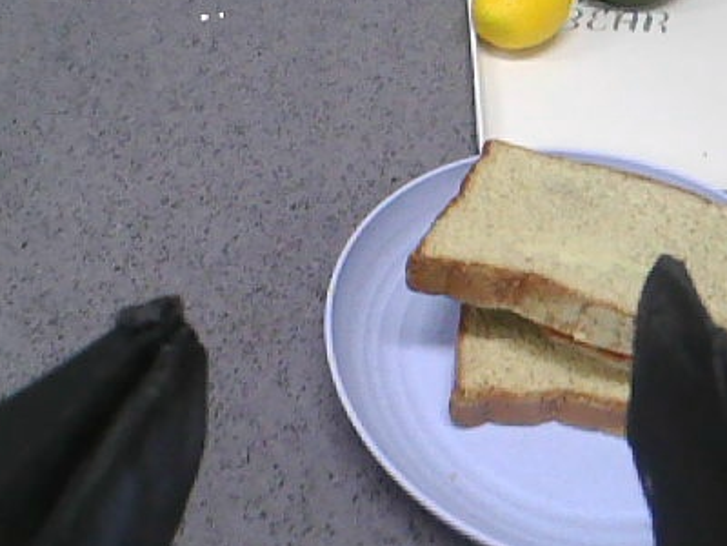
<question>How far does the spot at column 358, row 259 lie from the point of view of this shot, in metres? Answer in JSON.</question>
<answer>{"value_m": 0.404}</answer>
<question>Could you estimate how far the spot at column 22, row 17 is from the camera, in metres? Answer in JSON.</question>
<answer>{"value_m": 0.592}</answer>
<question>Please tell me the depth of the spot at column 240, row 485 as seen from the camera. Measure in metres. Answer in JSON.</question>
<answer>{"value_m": 0.355}</answer>
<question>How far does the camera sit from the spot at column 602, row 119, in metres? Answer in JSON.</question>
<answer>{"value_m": 0.519}</answer>
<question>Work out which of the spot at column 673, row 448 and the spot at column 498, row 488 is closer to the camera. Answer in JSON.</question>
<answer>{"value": "spot at column 673, row 448"}</answer>
